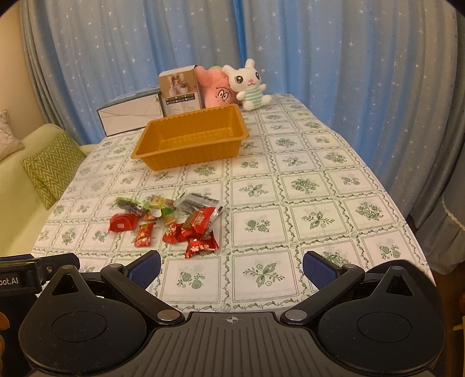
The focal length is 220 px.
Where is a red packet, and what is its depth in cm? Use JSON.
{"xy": [205, 242], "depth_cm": 32.0}
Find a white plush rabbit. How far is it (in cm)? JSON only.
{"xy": [244, 80], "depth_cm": 65.4}
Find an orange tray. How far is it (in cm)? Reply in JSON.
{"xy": [202, 135], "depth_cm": 60.8}
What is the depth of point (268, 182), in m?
0.43
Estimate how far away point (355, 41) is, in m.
0.61
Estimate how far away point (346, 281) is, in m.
0.07
